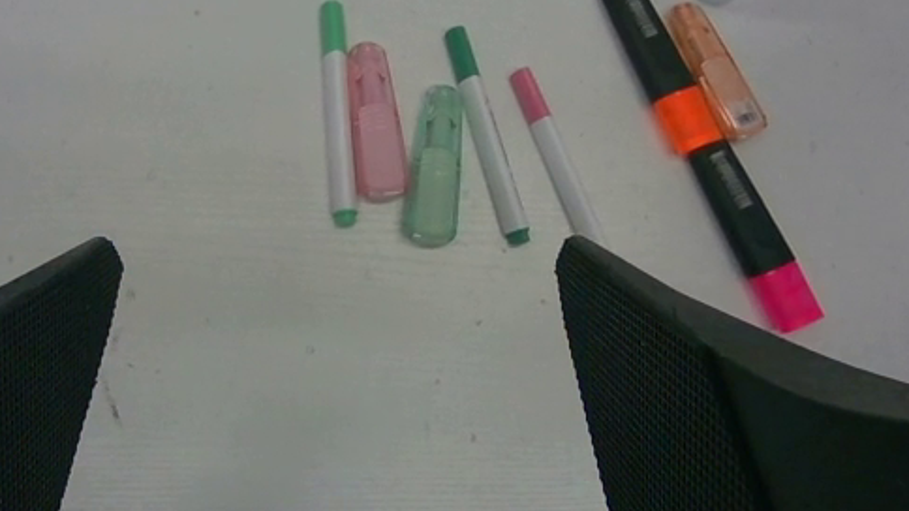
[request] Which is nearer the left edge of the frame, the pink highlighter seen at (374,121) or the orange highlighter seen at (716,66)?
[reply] the pink highlighter
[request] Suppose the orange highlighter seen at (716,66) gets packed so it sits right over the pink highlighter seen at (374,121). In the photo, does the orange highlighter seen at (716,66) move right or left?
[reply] left
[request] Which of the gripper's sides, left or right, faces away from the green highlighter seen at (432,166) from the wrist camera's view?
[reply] left
